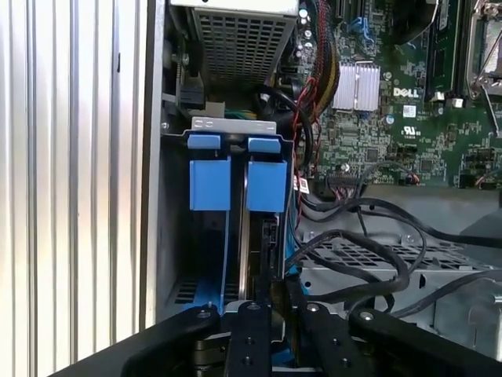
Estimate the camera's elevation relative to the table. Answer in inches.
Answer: 12.7
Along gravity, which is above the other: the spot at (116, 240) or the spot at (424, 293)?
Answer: spot at (424, 293)
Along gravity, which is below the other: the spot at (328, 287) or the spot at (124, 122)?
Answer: spot at (124, 122)
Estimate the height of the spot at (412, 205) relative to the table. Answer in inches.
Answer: 0.8
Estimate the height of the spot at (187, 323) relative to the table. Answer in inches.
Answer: 9.0
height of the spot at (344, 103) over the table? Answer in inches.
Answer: 1.4
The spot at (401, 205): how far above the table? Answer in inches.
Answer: 0.8
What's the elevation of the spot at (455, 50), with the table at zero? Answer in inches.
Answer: 2.2
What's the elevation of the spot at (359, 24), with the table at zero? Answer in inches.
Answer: 1.7
